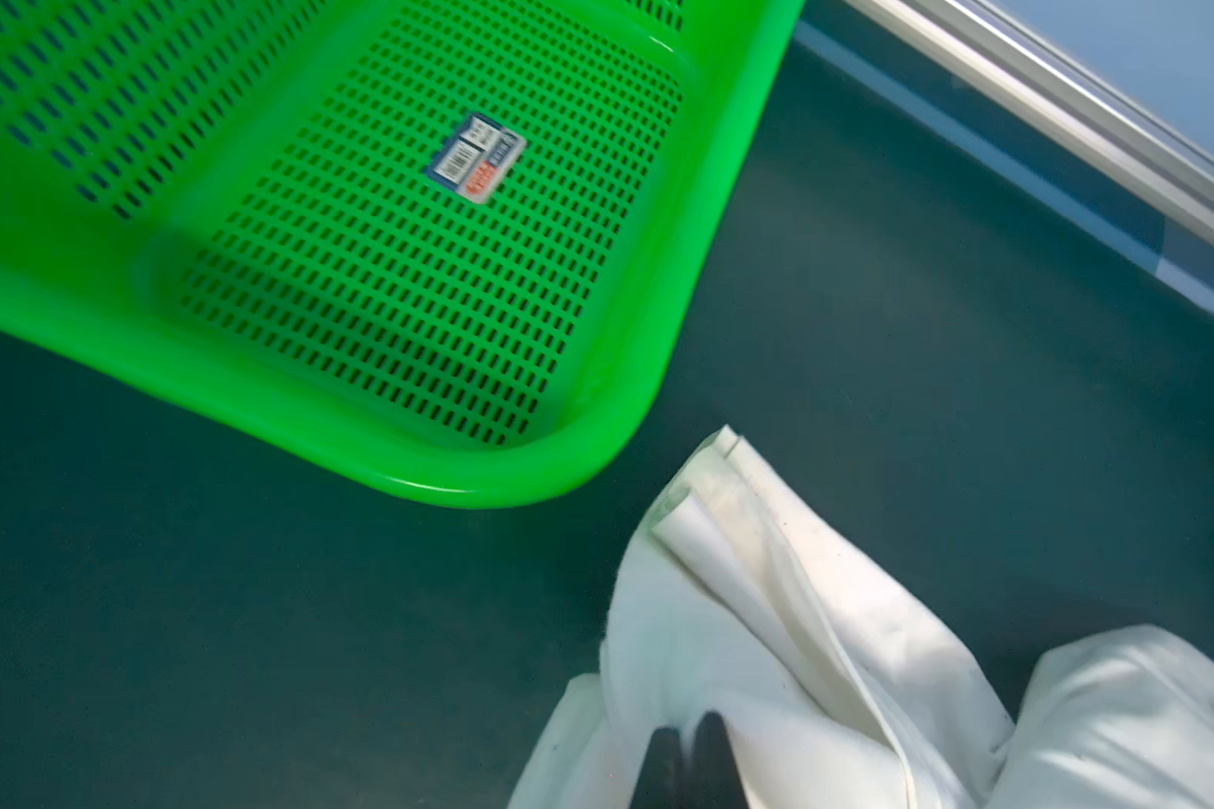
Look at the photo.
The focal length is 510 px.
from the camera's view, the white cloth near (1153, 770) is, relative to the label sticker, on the right.
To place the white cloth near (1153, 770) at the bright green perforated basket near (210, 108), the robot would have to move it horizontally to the left in the image.
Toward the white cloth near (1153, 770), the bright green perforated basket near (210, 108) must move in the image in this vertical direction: down.
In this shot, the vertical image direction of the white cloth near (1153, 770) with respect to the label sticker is down.
